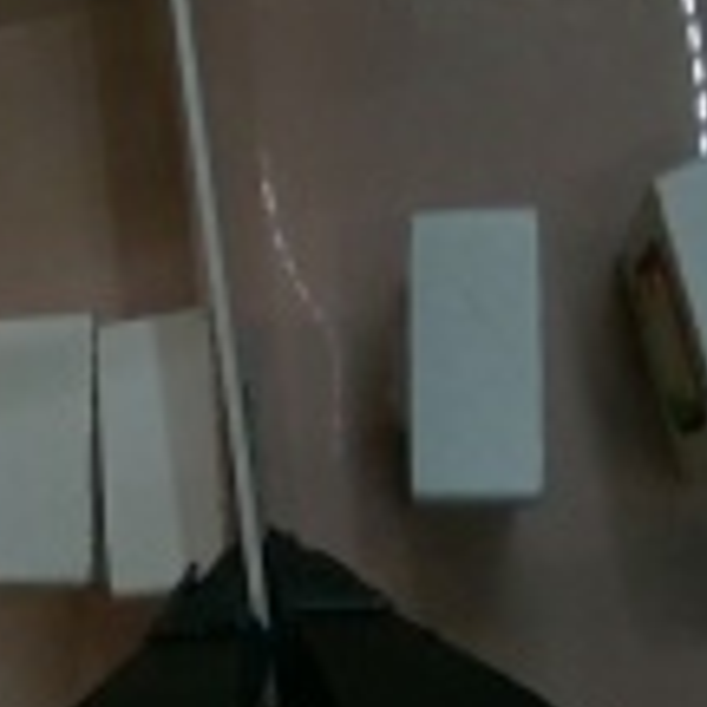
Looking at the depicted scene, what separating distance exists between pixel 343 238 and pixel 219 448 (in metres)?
0.056

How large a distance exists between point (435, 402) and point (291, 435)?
0.052 metres

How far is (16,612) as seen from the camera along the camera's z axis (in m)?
0.217

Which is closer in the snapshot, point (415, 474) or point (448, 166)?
point (415, 474)

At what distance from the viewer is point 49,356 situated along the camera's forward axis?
0.185m

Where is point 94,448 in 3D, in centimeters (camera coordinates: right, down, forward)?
(-4.7, 1.3, 18.3)

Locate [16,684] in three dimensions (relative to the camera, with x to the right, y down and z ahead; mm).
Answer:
(-73, 54, 215)

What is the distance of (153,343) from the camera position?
183 mm

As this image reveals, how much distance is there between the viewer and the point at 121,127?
9.14 inches

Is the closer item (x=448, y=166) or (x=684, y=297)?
(x=684, y=297)

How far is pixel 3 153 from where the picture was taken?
0.235 m

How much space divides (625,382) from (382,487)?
4.9cm

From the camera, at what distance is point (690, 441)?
185mm

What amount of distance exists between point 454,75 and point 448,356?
0.069 meters

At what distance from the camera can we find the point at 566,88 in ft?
0.720

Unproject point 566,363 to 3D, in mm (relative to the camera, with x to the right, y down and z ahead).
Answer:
(41, 2, 210)

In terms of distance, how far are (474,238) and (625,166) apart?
5.6 centimetres

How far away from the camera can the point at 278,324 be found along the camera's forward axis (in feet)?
0.716

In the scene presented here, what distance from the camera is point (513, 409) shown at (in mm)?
167

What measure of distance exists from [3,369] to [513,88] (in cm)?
11.2
